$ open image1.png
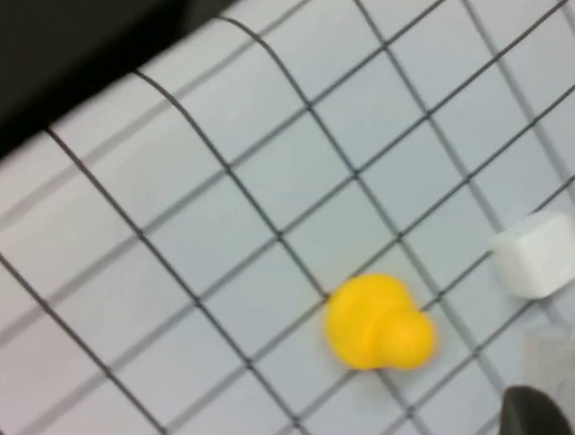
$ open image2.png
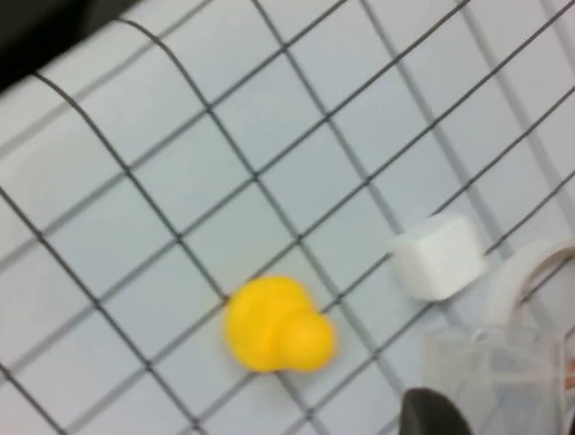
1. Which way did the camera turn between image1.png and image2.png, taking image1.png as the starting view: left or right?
right
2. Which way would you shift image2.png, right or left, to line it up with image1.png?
right
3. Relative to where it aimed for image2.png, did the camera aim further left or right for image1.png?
left
